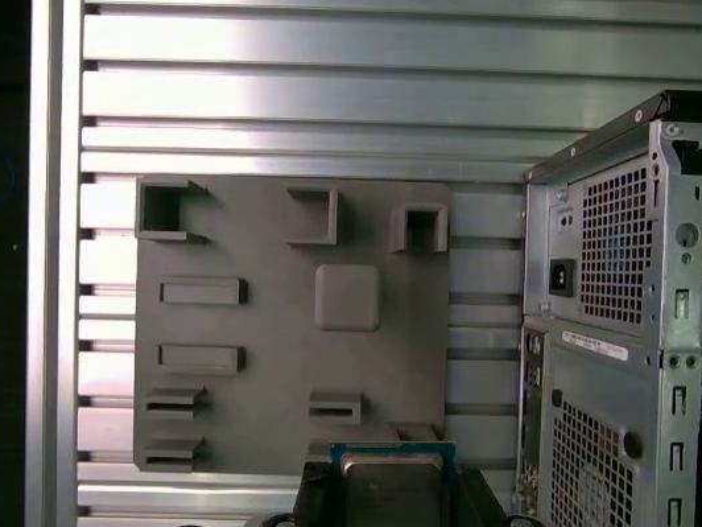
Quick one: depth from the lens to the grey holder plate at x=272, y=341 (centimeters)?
About 36.5 centimeters
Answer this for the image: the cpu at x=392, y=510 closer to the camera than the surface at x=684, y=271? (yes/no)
Yes
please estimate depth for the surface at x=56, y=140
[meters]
About 0.379 meters
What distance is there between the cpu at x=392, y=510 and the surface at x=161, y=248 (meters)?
About 0.277 meters
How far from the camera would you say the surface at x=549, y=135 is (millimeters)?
About 373 millimeters
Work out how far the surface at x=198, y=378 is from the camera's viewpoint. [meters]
About 0.364 meters
